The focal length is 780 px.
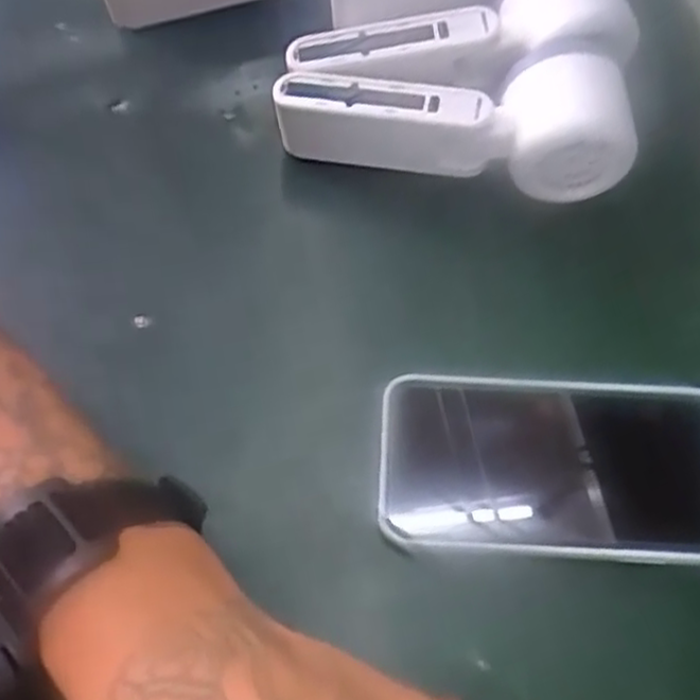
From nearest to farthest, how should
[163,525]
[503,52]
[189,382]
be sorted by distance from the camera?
[163,525]
[189,382]
[503,52]

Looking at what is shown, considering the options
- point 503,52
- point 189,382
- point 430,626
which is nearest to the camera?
point 430,626

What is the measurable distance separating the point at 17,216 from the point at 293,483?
18.9 cm

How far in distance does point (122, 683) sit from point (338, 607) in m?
0.112

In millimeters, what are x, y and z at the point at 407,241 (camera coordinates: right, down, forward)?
(27, -51, 365)

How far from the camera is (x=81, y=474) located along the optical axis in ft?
0.801

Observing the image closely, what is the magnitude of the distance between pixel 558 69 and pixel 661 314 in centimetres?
11.8

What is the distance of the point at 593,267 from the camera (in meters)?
0.354

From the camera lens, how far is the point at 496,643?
11.74 inches

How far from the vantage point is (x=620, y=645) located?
0.293m

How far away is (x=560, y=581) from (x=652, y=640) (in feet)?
0.129

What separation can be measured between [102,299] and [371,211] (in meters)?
0.133

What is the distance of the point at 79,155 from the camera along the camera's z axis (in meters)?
0.383

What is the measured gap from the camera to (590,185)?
366 mm

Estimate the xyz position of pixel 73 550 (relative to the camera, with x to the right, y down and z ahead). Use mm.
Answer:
(-78, 56, 219)

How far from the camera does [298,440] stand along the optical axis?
0.314m

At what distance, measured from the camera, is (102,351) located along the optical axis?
1.109ft

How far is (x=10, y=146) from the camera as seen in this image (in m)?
0.390

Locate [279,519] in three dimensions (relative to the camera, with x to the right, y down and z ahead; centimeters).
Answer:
(-2.8, 6.6, 30.5)

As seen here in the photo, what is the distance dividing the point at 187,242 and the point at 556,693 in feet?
0.807

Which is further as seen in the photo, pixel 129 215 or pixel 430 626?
pixel 129 215

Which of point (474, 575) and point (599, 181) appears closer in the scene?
point (474, 575)

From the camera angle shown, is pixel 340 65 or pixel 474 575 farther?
pixel 340 65
